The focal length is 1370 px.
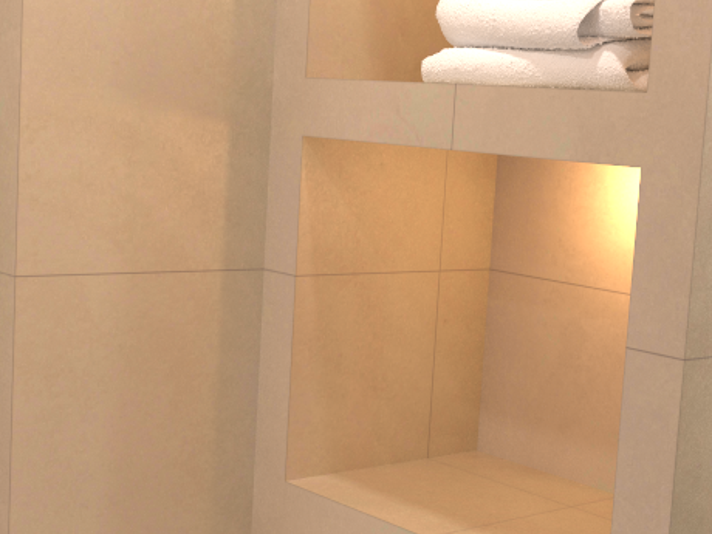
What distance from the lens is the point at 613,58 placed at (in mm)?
1524

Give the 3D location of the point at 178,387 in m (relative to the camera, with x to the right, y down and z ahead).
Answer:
(-0.24, 0.17, 1.92)

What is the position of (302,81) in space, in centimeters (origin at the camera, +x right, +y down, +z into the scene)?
(-7, -25, 190)

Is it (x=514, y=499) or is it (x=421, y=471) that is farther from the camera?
(x=421, y=471)

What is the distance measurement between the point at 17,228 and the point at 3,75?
7.6 inches

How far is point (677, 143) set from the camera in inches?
55.1

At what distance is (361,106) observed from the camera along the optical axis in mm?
1804

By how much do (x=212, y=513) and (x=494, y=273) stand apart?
57cm

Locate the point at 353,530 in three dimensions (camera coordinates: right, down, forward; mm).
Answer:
(-3, 352, 1840)

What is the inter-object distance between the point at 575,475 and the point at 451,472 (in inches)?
7.3

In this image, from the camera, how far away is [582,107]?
1.50 meters

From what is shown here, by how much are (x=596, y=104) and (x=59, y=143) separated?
69 centimetres

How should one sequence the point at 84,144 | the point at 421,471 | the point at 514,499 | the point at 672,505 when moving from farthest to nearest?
1. the point at 421,471
2. the point at 514,499
3. the point at 84,144
4. the point at 672,505

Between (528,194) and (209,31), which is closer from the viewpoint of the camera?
(209,31)

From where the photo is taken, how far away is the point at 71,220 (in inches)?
70.7

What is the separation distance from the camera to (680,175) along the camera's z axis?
4.58ft

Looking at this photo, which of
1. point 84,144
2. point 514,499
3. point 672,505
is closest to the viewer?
point 672,505

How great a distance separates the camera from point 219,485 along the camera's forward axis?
78.1 inches

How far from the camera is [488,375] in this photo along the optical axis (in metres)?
2.17

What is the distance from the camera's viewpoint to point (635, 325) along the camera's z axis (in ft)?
4.75

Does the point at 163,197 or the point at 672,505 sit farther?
the point at 163,197

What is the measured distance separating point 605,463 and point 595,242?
32cm

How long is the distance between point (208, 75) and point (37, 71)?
0.24 m
